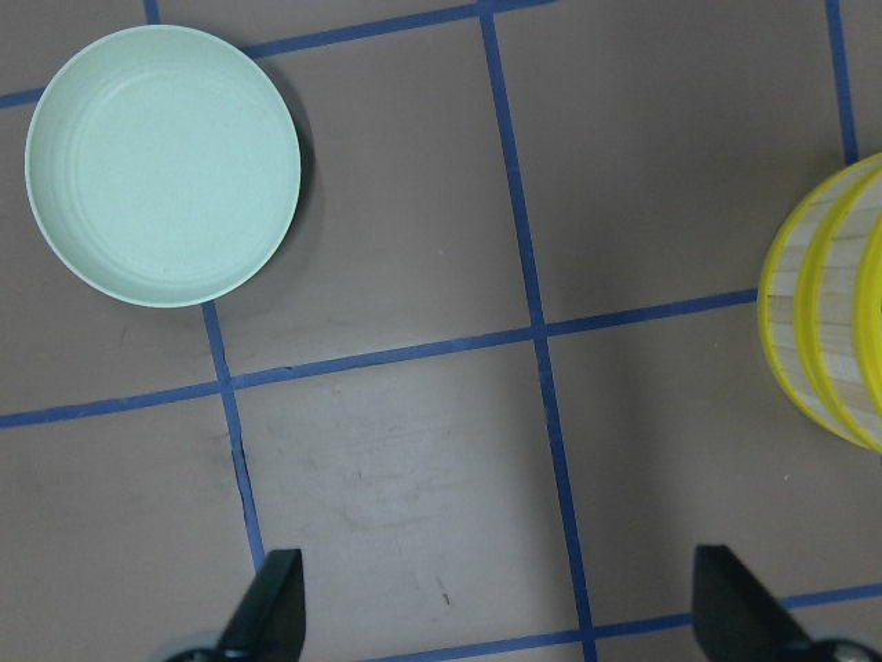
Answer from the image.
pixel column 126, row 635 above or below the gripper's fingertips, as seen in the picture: below
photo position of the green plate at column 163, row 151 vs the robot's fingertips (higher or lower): higher
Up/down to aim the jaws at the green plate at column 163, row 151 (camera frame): up
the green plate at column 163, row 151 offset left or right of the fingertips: 22.2 cm left
